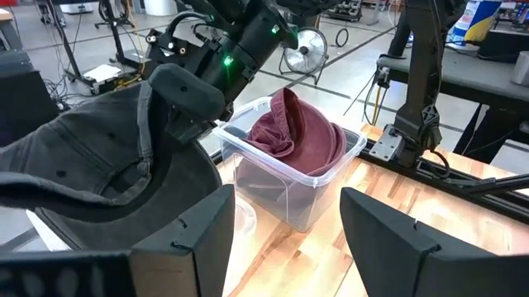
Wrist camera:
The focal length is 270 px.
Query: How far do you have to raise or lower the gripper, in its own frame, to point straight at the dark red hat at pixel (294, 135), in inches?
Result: 3.8 in down
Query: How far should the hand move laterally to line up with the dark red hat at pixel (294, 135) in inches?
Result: 1.7 in right
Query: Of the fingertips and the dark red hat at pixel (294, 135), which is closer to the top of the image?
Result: the dark red hat at pixel (294, 135)
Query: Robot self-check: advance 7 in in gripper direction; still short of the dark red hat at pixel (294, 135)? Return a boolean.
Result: true
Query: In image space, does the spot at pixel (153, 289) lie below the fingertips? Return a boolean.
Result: true
